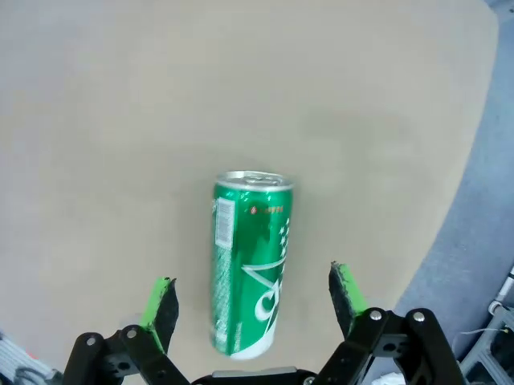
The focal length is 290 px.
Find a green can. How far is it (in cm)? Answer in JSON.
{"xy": [252, 202], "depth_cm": 16.3}
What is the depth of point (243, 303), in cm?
18.0
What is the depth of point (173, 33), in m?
0.19
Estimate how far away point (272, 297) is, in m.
0.19
